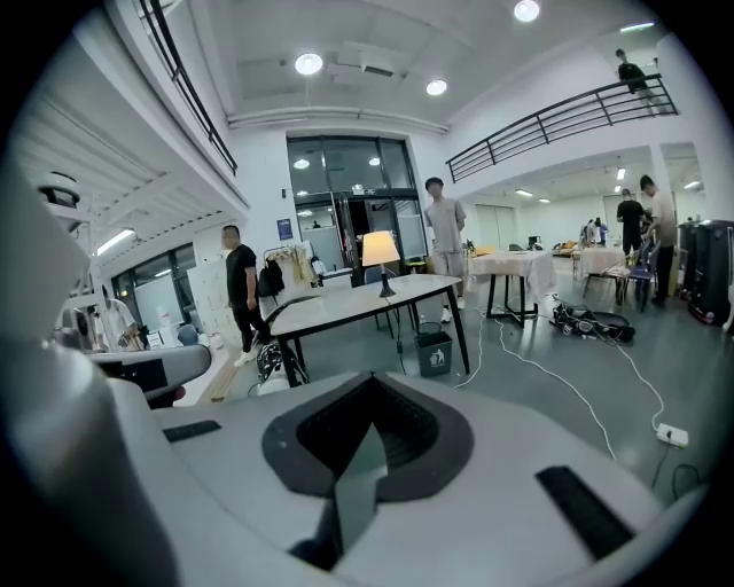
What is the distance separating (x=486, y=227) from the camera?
17.592ft

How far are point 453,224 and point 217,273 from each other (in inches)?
163.40

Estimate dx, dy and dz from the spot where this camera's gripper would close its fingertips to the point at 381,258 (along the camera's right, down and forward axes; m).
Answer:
(0.056, -0.207, 0.779)

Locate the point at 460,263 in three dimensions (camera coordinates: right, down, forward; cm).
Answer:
(114.7, -32.6, 209.5)

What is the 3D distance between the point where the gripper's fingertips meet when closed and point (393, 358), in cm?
160.7

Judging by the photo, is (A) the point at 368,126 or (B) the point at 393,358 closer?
(B) the point at 393,358

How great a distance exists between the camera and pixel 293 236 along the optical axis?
3.557 metres

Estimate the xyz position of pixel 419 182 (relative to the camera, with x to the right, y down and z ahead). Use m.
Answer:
(1.377, -3.076, 4.517)

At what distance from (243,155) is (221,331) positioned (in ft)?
13.196

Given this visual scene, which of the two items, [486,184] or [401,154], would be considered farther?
[401,154]

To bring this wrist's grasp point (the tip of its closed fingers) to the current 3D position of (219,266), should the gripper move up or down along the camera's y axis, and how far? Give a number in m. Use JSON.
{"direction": "up", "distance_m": 0.477}

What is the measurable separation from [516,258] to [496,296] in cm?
143.3

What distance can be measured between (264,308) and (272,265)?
915mm

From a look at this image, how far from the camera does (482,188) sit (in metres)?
3.887

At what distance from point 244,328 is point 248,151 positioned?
4.119 meters

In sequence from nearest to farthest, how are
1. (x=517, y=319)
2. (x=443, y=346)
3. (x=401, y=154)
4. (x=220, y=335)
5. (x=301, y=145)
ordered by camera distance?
(x=443, y=346), (x=517, y=319), (x=220, y=335), (x=301, y=145), (x=401, y=154)

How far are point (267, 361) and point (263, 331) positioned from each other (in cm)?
95.8

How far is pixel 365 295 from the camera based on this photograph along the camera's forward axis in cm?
113.6

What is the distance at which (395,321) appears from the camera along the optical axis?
2446 mm

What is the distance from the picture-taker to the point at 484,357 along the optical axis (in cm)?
126.2

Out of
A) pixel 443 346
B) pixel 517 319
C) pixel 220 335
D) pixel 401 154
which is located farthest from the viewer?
pixel 401 154

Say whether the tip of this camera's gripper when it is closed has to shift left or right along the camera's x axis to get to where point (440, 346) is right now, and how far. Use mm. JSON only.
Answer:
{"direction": "right", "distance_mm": 498}

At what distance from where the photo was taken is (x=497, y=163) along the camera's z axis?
125.99 inches

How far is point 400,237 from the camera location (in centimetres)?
467.8

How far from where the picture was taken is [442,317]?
2.236m

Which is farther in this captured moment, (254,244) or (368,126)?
(368,126)

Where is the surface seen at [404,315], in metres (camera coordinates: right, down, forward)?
(0.483, 0.412, 2.540)
